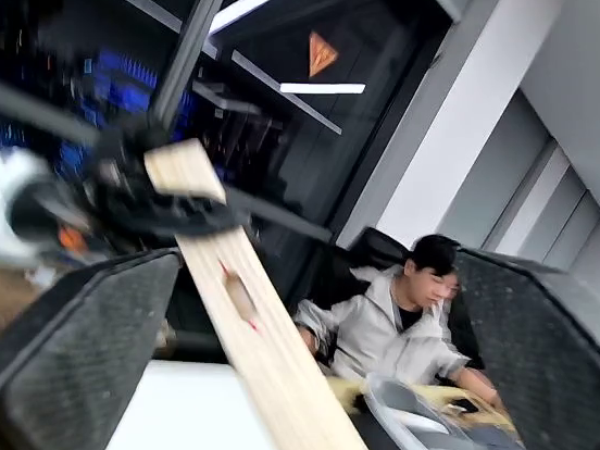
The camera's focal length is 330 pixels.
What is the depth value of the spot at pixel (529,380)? Estimated at 6.3 centimeters.
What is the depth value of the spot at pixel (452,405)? Estimated at 99.0 centimeters.
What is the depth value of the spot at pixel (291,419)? Estimated at 16.5 centimeters.
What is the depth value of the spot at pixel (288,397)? Estimated at 16.8 centimeters.
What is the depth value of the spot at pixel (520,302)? Estimated at 6.7 centimeters.
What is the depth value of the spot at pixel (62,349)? Estimated at 5.5 centimeters.
